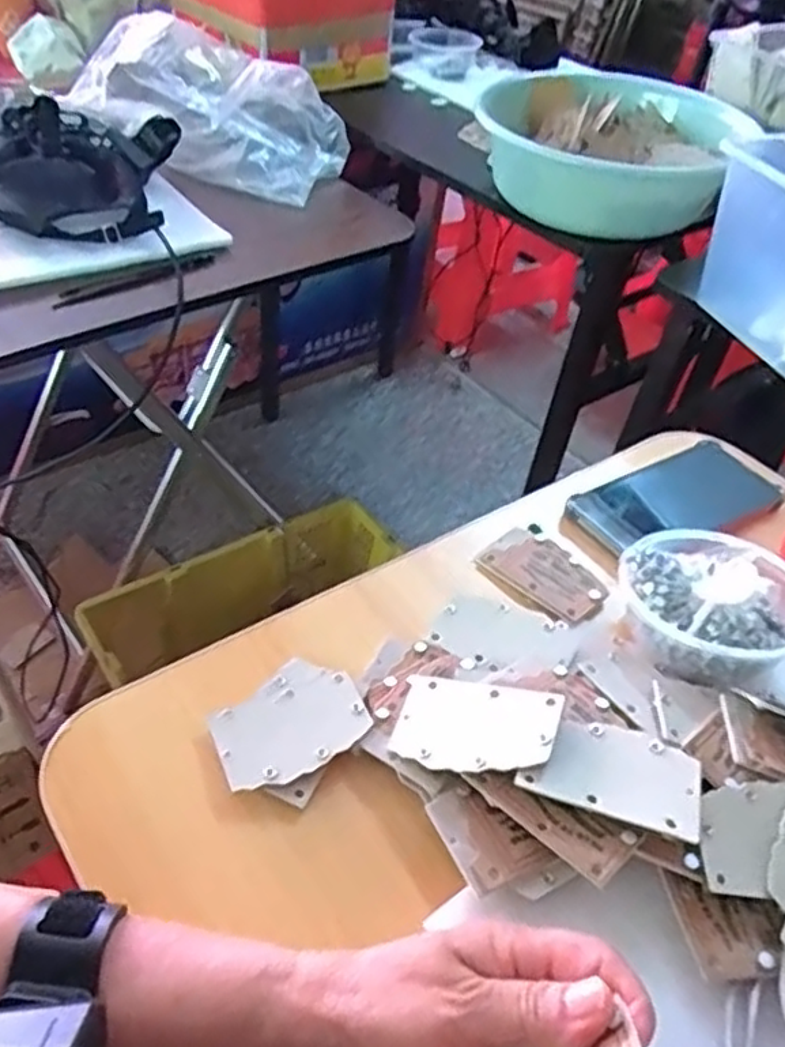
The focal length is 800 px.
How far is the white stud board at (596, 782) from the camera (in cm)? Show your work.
Edge pixels: (515, 774), (700, 833)
Actual size ≈ 9.8 cm
Size in the image = √((700 - 515)² + (833 - 774)²) = 194 px
Depth = focal length × actual size / size in the image = 800 × 9.8 / 194 = 40.4 cm
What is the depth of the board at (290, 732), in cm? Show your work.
Edge pixels: (227, 783), (359, 691)
Actual size ≈ 9.0 cm
Size in the image = √((359 - 227)² + (783 - 691)²) = 161 px
Depth = focal length × actual size / size in the image = 800 × 9.0 / 161 = 44.7 cm
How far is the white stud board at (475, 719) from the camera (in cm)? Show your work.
Edge pixels: (397, 717), (554, 740)
Actual size ≈ 8.5 cm
Size in the image = √((554 - 397)² + (740 - 717)²) = 159 px
Depth = focal length × actual size / size in the image = 800 × 8.5 / 159 = 42.8 cm
